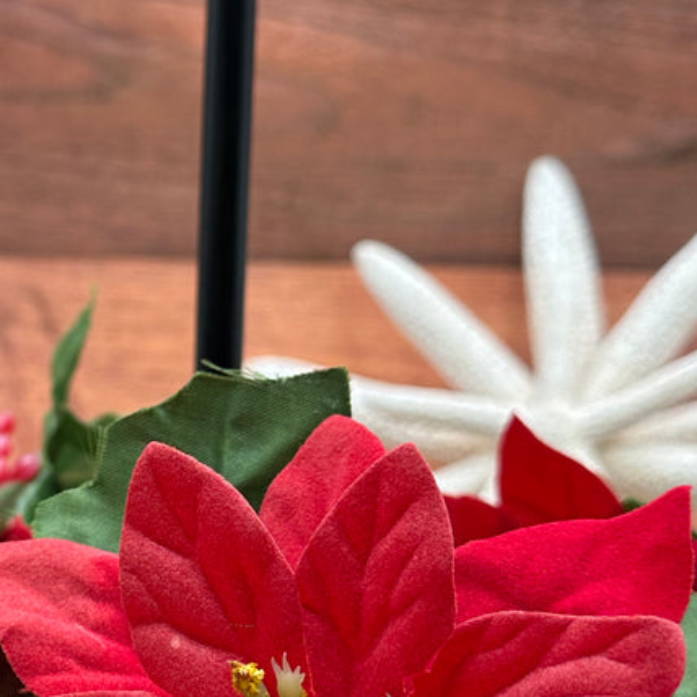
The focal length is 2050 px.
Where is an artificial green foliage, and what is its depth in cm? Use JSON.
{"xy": [201, 432], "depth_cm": 33.0}
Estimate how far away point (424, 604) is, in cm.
28.5
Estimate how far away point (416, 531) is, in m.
0.285
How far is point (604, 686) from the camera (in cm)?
27.2
